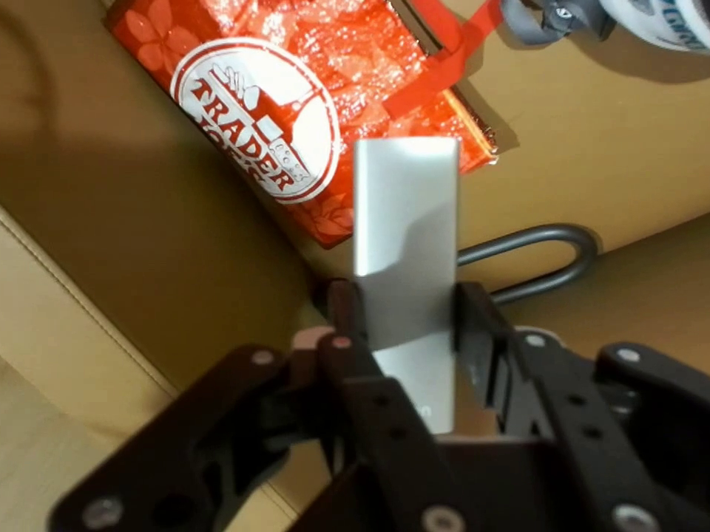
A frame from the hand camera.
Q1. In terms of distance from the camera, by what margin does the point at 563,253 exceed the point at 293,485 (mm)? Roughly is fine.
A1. 125 mm.

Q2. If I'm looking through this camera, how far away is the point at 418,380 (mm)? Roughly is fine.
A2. 171 mm.

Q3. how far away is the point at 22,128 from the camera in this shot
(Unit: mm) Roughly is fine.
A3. 329 mm.

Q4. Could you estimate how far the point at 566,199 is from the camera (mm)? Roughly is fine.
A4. 520 mm.

